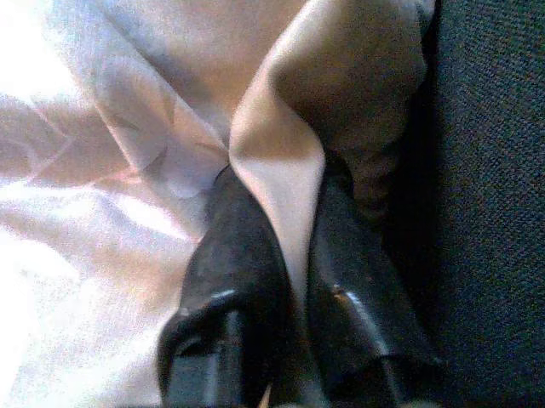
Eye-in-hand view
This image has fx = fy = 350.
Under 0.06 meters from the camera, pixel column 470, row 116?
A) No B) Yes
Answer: A
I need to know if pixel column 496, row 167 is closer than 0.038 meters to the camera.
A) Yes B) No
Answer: B
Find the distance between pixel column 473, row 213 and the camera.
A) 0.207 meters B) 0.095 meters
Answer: B
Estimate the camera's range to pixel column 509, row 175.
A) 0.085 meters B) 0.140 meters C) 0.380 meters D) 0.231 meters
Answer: A
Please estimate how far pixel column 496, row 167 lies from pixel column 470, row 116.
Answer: 0.016 meters
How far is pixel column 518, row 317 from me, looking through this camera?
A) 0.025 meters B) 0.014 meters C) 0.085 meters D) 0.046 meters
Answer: C
